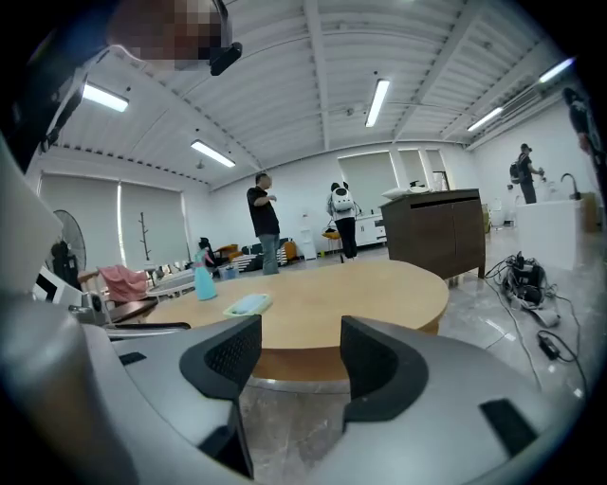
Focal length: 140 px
1. Estimate the camera's range to the surface at [391, 152].
3.02 metres.
2. closer to camera: the surface at [229, 134] or the surface at [406, 318]?
The surface at [406, 318].
3. Estimate the camera's range to the surface at [320, 148].
3.10 metres.
